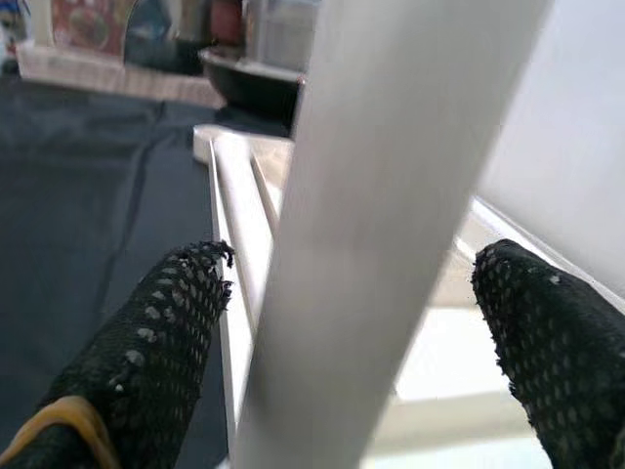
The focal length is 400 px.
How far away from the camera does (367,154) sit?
0.069m

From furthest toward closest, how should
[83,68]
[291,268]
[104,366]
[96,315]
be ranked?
[83,68] > [96,315] > [291,268] > [104,366]

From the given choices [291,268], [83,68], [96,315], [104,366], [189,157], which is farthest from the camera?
[83,68]

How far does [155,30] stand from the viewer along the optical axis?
0.961 meters

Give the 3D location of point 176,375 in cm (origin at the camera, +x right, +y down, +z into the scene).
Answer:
(-2.4, 2.4, 6.6)

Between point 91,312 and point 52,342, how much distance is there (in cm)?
2.8

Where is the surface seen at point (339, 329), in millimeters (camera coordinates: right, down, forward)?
(4, 19, 78)

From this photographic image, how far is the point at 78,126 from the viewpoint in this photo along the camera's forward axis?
0.497 metres

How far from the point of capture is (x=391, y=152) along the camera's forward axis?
2.66 inches

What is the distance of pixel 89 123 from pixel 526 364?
58.4 centimetres

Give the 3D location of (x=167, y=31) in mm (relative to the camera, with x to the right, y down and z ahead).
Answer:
(-373, -499, 973)

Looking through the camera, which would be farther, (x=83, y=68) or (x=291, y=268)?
(x=83, y=68)

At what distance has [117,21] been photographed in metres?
0.943

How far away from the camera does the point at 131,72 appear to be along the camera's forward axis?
97.2 cm

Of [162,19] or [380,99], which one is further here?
[162,19]

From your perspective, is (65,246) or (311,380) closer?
(311,380)

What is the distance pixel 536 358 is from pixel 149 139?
53.3 cm

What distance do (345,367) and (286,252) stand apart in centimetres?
2.7

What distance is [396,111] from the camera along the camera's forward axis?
0.066 meters

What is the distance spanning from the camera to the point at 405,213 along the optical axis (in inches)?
2.83

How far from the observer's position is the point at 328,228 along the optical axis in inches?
2.94

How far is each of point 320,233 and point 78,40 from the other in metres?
1.146

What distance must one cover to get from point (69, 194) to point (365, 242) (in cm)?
36.0
